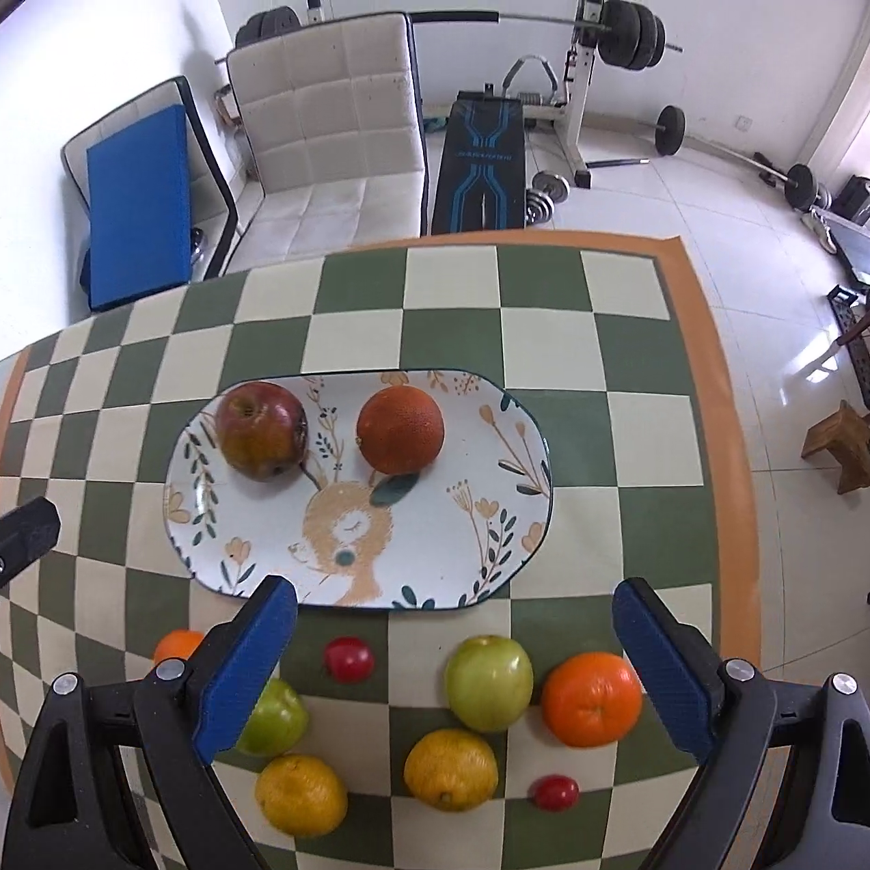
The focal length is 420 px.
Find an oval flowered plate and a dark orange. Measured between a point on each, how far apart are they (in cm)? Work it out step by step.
Oval flowered plate: at (525, 519), depth ≈ 26.2 cm
Dark orange: at (400, 429), depth ≈ 24.3 cm
Gap in the image plane ≈ 9.4 cm
Depth gap = 26.2 - 24.3 = 1.9 cm
Distance = sqrt(gap in the image plane^2 + depth gap^2) = sqrt(9.4^2 + 1.9^2) = 9.6 cm
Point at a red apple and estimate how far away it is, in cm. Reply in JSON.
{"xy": [262, 429], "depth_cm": 23.8}
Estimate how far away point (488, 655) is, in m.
0.219
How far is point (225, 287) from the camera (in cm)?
35.0
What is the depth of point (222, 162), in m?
1.227
